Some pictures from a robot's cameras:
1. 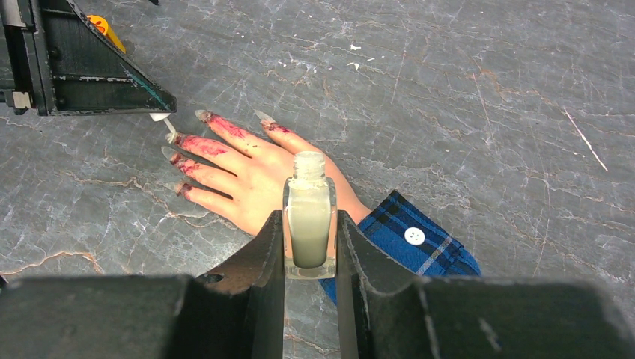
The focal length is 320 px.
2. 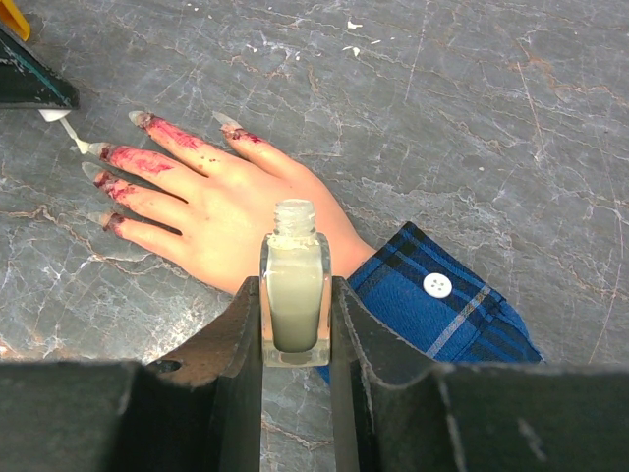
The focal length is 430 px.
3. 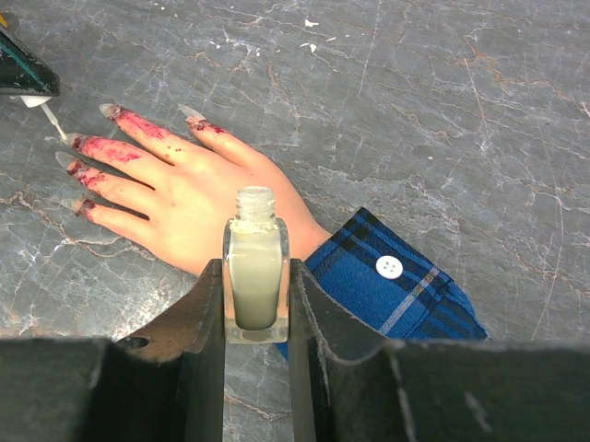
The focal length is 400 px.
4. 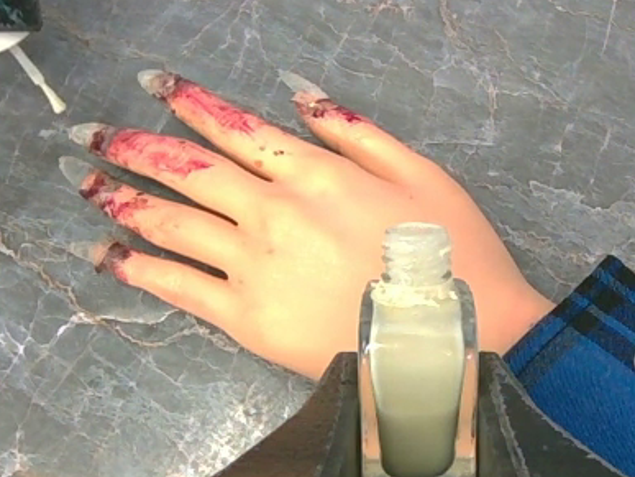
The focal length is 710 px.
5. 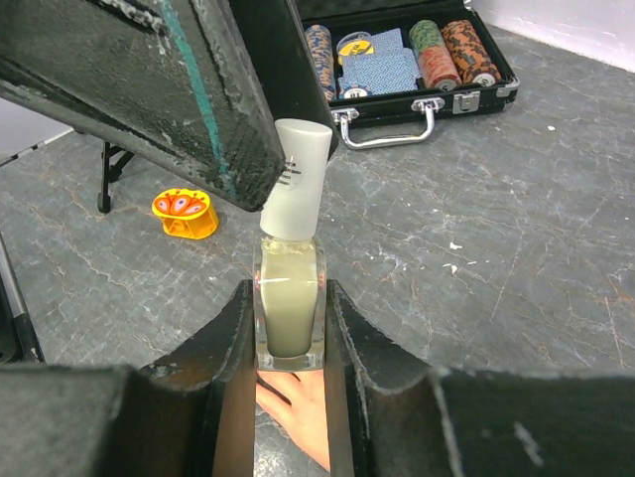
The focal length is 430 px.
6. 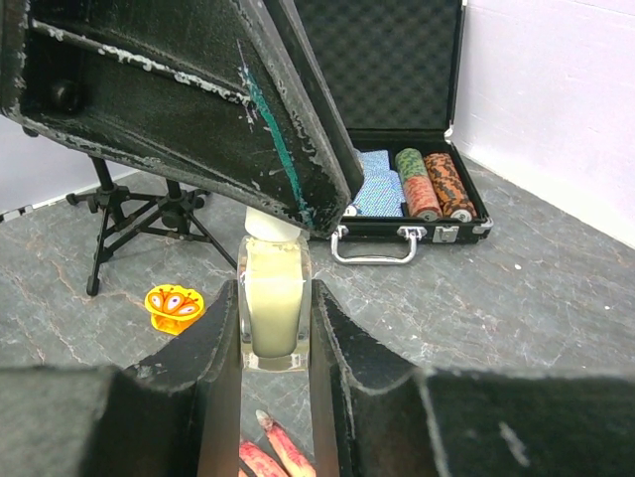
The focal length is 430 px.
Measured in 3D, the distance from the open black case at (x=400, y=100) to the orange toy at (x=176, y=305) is 47.1cm.
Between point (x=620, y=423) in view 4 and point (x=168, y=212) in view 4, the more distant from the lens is point (x=168, y=212) in view 4.
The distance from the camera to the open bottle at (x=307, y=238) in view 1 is 13.0cm.
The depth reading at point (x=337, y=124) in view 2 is 28.1cm.
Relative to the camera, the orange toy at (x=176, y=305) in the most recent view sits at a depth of 43.0cm.
